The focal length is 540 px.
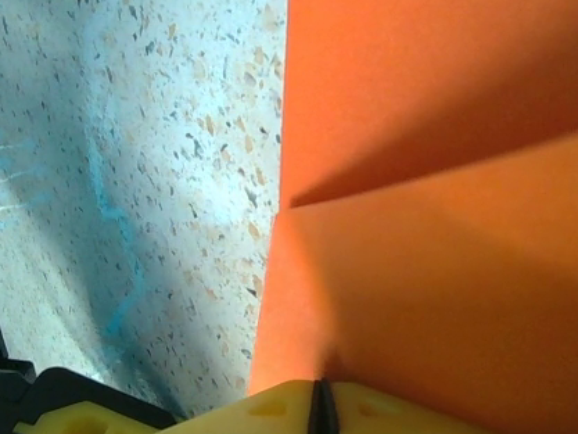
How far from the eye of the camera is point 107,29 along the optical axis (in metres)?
0.12

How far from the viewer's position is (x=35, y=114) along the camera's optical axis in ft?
0.58

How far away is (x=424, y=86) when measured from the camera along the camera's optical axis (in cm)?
6.0

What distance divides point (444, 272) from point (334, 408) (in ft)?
0.09

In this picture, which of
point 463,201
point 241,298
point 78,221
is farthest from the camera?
point 78,221

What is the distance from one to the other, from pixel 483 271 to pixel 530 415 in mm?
19

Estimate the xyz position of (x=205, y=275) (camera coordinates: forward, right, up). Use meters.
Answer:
(0.120, -0.018, -0.013)

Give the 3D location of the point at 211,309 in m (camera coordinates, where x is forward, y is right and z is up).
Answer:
(0.123, -0.017, -0.021)

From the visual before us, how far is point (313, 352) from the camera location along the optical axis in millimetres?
93

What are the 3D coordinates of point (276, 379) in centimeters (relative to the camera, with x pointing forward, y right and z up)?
(10.7, -0.2, -3.2)

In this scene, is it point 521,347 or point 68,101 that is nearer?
point 521,347

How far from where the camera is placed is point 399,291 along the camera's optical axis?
0.07 m

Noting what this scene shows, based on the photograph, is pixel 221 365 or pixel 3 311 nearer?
pixel 221 365

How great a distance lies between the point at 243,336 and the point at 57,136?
0.09m

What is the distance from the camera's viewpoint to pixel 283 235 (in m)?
0.09

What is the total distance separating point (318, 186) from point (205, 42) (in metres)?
0.03

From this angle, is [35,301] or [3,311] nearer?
[35,301]

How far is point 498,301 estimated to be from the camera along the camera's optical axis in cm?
6.1

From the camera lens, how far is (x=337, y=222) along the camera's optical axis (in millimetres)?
78

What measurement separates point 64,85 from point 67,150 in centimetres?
2.3

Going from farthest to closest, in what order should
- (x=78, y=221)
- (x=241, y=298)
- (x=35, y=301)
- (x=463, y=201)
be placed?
1. (x=35, y=301)
2. (x=78, y=221)
3. (x=241, y=298)
4. (x=463, y=201)

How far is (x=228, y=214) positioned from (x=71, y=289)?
12.8cm

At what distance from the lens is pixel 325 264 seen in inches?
3.25
